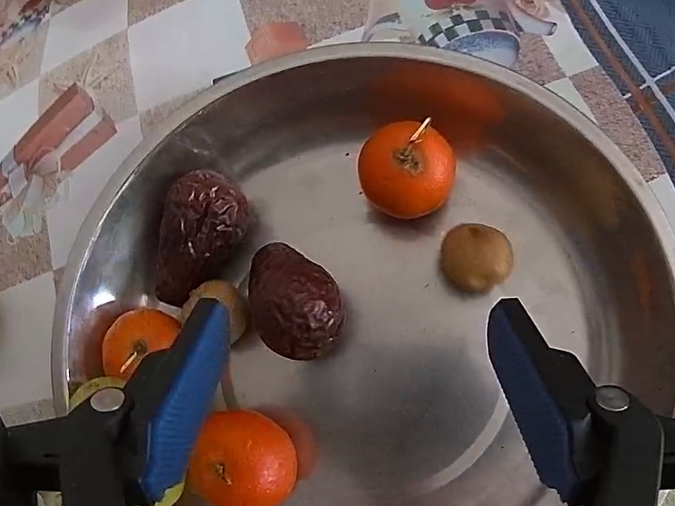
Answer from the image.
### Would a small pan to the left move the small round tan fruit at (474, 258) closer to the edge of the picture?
Yes

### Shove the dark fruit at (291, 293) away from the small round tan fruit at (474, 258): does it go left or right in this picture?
Left

